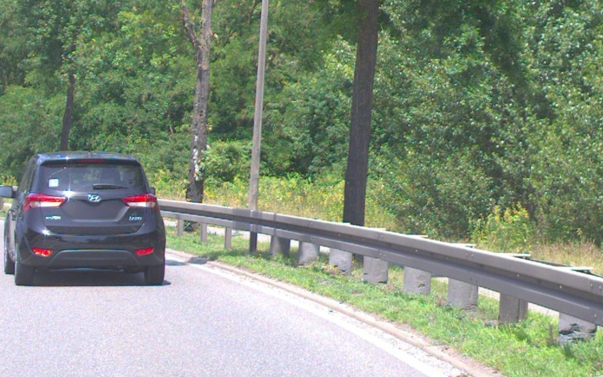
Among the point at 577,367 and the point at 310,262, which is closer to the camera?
the point at 577,367

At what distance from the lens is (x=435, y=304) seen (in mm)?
18737

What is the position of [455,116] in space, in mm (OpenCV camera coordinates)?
(2842, -1310, 37793)

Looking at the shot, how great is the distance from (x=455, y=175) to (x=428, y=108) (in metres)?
1.77

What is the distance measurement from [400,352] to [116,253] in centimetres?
796

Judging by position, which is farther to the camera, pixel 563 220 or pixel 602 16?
pixel 602 16

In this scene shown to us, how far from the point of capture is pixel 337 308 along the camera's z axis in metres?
20.2

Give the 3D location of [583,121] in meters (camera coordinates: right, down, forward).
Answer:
(4.72, -1.12, 34.35)

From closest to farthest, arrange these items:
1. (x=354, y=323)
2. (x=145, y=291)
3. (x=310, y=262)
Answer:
(x=354, y=323), (x=145, y=291), (x=310, y=262)

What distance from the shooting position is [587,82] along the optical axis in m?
37.6

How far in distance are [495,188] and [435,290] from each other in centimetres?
1688

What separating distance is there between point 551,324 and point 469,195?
2091 centimetres

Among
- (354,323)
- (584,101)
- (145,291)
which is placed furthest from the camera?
(584,101)

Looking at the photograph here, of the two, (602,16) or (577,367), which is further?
(602,16)

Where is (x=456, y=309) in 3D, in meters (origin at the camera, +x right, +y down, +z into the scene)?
(1.38, 1.07, 18.24)

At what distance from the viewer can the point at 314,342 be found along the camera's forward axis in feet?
54.8

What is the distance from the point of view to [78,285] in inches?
920

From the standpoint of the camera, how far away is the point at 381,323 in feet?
60.1

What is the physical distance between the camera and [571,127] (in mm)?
35239

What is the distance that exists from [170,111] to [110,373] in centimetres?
6489

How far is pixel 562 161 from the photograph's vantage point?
35252 millimetres

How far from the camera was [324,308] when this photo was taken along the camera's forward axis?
20196 millimetres

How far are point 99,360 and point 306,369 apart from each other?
63.7 inches
